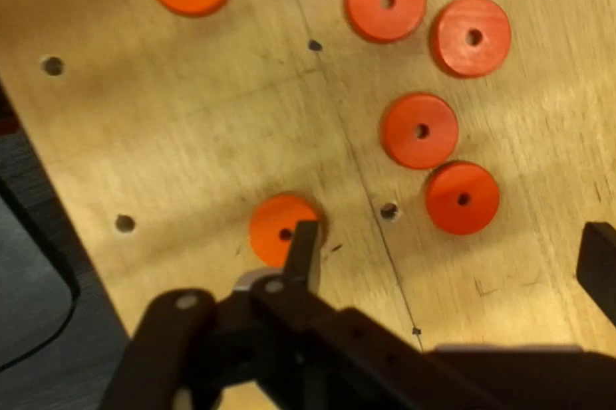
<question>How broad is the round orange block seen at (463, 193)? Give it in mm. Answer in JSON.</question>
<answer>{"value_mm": 37}</answer>
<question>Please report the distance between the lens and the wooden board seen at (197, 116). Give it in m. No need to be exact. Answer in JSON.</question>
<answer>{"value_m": 0.23}</answer>
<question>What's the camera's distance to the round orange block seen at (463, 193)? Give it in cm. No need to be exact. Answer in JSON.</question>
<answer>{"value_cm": 24}</answer>
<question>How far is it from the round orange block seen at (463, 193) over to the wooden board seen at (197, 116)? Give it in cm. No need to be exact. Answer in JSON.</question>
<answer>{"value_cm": 13}</answer>
